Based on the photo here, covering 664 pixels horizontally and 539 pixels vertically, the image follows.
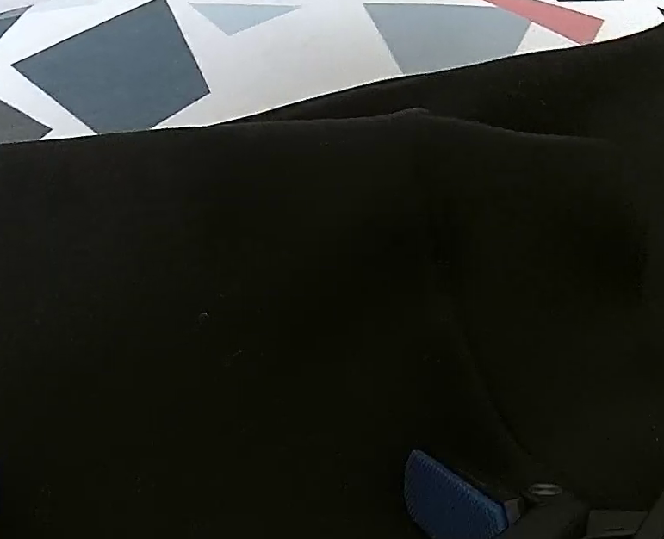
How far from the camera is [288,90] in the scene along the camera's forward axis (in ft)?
1.01

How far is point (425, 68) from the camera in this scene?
0.33 m

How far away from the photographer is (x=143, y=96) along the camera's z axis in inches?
12.03

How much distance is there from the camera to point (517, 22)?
1.208 feet

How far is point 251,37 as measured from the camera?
0.35 m

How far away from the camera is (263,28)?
353 millimetres

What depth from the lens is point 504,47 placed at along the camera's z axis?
1.132 feet

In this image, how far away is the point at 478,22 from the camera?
36.5cm

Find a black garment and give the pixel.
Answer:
(214,315)
